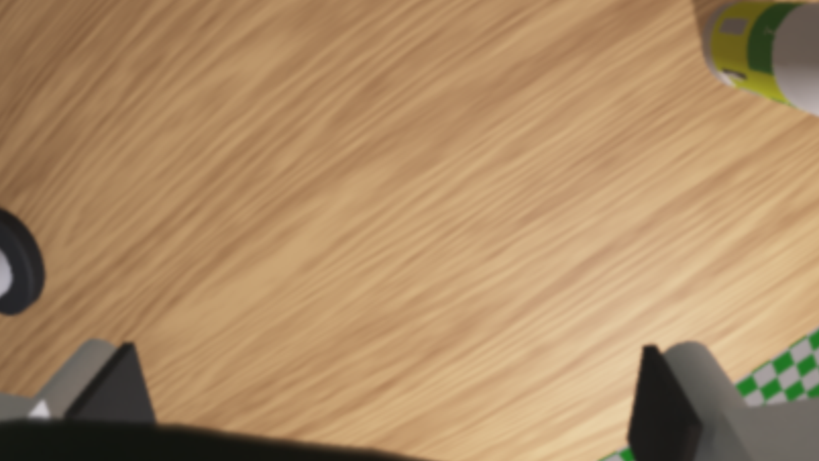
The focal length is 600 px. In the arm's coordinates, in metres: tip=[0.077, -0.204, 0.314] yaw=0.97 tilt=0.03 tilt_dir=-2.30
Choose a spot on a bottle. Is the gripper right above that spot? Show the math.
Bottle: at (809, 56)
Where the gripper would land: (441, 107)
Error right in the image: about 0.169 m
Error up in the image: about 0.047 m
Image right, in the arm's axes = (cos(yaw), sin(yaw)) = (cos(0.97), sin(0.97)) = (0.565, 0.825)
Image up, in the arm's axes = (-sin(yaw), cos(yaw)) = (-0.825, 0.565)
Move = error right * image right + error up * image up = 0.169 * (0.565, 0.825) + 0.047 * (-0.825, 0.565) = (0.057, 0.166) m
New position = tip + move = (0.077, -0.204) + (0.057, 0.166) = (0.134, -0.038) m
Distance to move = sqrt(0.057^2 + 0.166^2) = 0.176 m
Lined up (within 0.02 m)? 0.176 >= 0.02, so no
